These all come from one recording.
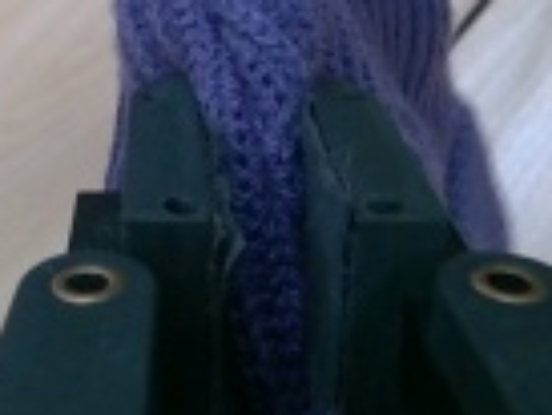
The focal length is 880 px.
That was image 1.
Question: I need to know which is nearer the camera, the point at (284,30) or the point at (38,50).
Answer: point at (284,30)

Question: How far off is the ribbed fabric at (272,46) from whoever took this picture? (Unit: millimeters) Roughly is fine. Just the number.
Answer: 97

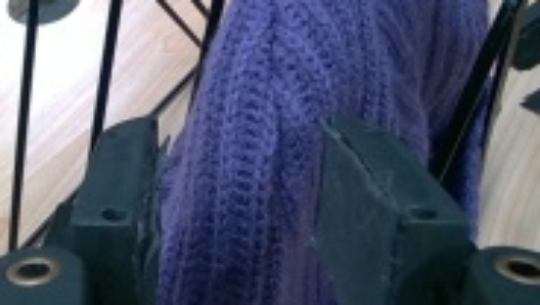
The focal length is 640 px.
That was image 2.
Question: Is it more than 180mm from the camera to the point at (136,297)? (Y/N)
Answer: N

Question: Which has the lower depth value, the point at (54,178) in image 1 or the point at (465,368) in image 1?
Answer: point at (465,368) in image 1

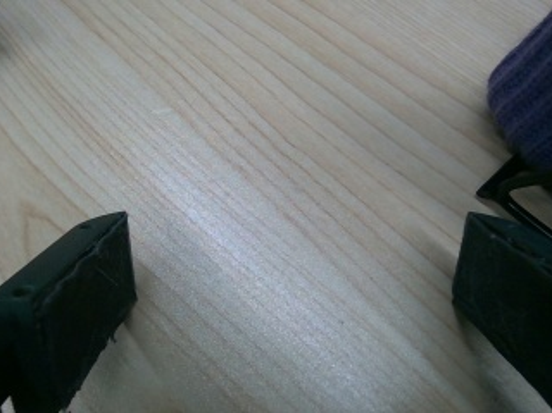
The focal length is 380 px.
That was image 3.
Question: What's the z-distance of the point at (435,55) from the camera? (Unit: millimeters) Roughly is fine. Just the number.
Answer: 144

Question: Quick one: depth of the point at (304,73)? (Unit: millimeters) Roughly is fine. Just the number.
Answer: 139

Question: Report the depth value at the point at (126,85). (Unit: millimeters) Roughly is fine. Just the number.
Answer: 134

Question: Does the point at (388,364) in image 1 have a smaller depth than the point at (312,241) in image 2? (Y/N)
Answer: Y

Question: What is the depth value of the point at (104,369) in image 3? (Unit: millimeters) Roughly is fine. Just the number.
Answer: 90

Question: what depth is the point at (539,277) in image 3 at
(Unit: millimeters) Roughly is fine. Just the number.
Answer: 64

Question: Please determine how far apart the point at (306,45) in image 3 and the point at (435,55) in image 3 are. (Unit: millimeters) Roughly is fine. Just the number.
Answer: 49

